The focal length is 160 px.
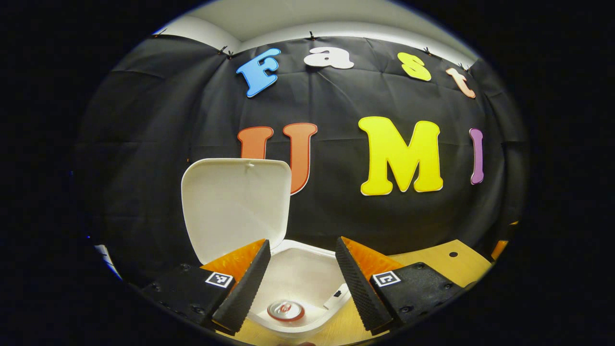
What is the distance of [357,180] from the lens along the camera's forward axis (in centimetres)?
47.5

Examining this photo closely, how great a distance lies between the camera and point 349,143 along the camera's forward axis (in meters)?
0.48

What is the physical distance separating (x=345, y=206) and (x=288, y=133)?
336 millimetres

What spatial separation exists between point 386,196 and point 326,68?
0.62 meters

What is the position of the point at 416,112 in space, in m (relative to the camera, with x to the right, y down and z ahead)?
(0.431, -0.287, 0.441)

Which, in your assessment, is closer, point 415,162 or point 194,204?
point 194,204

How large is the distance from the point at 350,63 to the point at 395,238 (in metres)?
0.84

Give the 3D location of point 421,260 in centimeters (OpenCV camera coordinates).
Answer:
(48.5, 40.2, 41.6)

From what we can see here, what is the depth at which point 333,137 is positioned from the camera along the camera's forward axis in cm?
48.7

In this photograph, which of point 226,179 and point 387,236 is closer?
point 226,179

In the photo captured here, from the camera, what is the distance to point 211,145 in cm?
52.3

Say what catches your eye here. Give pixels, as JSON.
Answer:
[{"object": "white desktop bin", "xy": [308, 268]}, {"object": "pop can", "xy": [285, 311]}]

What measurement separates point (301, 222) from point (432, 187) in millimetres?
506

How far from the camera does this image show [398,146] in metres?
0.45

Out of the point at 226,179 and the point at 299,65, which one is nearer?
the point at 226,179

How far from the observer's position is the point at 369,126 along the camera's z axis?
0.47 meters

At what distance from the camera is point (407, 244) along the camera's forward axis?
0.46 metres

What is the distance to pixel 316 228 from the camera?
486mm
